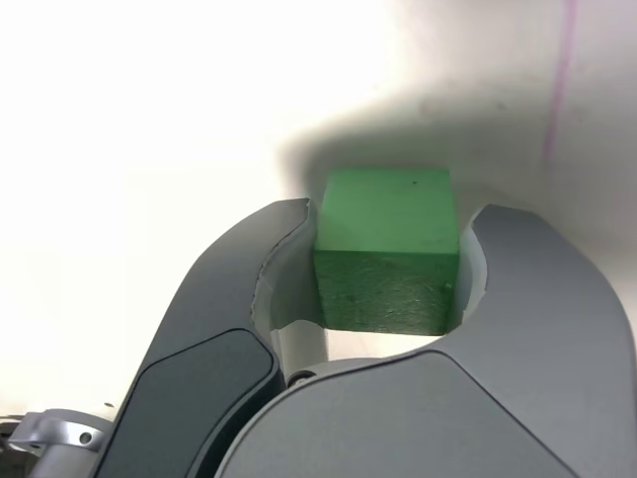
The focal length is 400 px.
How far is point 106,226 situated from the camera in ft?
0.617

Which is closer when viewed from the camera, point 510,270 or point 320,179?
point 510,270

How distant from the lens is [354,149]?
13.9 centimetres

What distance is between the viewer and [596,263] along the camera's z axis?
15.7 centimetres

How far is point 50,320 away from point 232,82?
231 millimetres

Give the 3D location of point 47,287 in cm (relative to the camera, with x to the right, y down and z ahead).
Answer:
(-16.3, 2.9, 23.5)

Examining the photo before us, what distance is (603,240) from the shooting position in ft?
0.487

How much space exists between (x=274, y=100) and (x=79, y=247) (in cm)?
14.0

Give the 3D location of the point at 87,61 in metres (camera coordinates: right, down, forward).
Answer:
(-0.077, -0.060, 0.131)

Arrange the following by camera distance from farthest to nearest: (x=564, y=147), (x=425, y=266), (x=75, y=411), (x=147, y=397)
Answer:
(x=75, y=411) → (x=564, y=147) → (x=425, y=266) → (x=147, y=397)

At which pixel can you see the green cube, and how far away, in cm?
(389, 248), 10.3 cm

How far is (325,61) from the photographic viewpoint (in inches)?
4.70

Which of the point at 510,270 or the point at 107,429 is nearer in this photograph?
the point at 510,270

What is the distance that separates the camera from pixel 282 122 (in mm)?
136

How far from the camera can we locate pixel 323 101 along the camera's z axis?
128 millimetres

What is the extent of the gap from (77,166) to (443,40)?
0.489ft

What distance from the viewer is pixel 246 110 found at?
0.442 ft

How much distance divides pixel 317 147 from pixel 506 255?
0.263 ft
